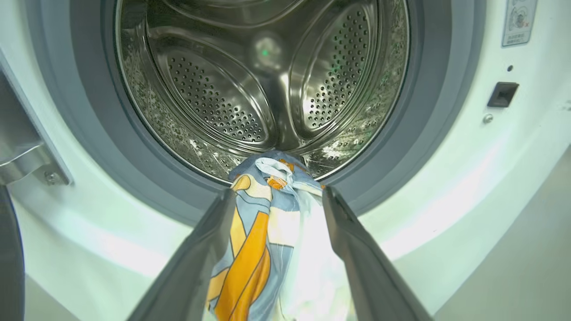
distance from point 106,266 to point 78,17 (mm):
231
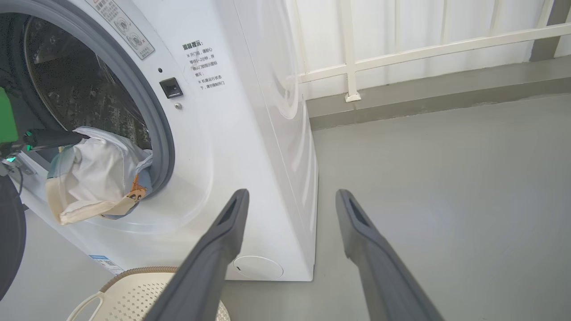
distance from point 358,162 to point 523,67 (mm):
854
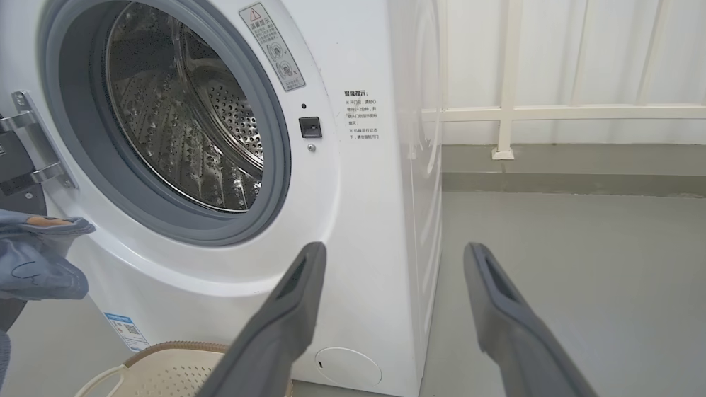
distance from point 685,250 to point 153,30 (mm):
1165
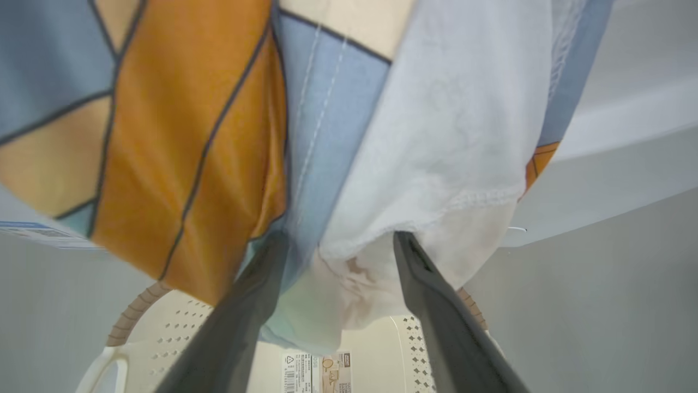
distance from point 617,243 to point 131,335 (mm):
621
